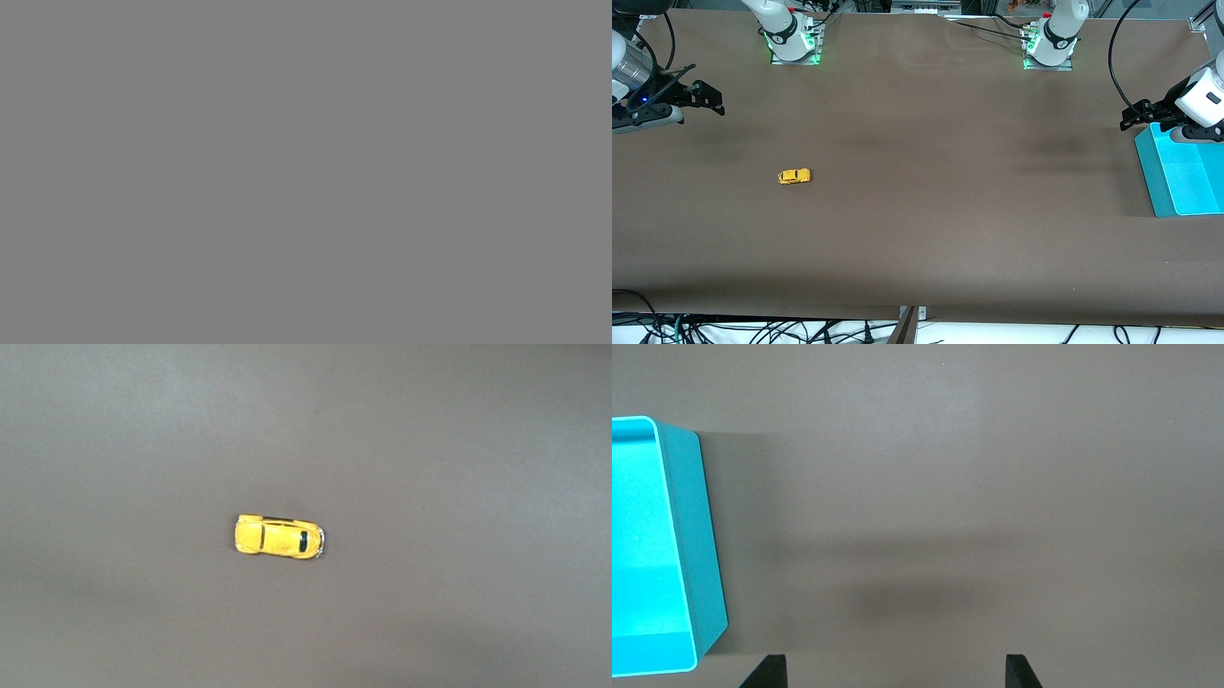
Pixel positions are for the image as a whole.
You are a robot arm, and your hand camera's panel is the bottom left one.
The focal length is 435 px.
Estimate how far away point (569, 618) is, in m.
0.552
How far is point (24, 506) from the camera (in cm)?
56.6
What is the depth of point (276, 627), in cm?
57.7
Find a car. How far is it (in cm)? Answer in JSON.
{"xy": [281, 537], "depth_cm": 51.7}
